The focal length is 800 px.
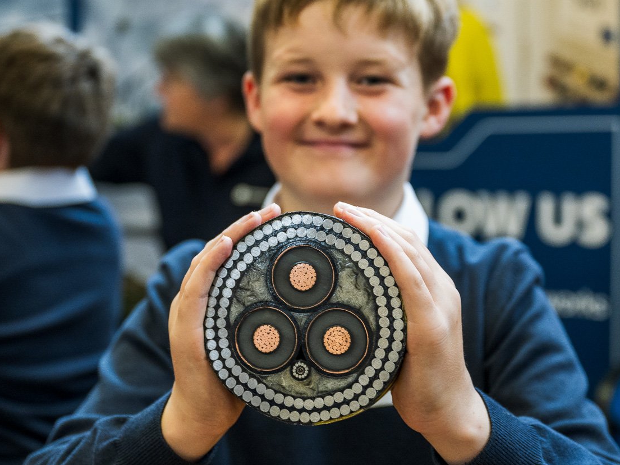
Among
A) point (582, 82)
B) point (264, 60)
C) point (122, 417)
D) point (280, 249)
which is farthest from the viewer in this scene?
point (582, 82)

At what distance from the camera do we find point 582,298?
2.38 m

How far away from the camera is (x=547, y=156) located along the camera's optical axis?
238 cm

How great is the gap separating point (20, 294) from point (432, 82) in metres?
0.77

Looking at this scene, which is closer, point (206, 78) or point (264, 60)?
point (264, 60)

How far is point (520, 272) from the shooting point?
0.92 metres

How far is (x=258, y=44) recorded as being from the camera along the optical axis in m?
1.02

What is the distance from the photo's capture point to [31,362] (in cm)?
135

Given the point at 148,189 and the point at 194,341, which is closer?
the point at 194,341

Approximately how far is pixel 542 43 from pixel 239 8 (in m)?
1.25

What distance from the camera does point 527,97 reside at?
8.03 feet

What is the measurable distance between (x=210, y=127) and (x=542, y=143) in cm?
101

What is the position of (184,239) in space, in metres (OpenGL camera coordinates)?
(-0.39, -0.02, -2.49)

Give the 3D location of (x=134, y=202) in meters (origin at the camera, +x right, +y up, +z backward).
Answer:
(-0.75, 0.13, -3.46)

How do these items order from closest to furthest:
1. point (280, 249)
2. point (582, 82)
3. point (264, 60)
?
point (280, 249), point (264, 60), point (582, 82)

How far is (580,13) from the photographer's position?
2335mm

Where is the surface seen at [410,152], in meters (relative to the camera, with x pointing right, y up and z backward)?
(0.12, 0.10, -0.96)

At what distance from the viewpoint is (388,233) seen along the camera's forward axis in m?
0.64

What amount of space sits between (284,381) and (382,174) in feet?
1.28

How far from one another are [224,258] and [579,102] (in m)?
1.98

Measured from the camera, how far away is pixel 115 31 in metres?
3.44

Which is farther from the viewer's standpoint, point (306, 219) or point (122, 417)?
point (122, 417)

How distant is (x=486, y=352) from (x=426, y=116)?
32 centimetres
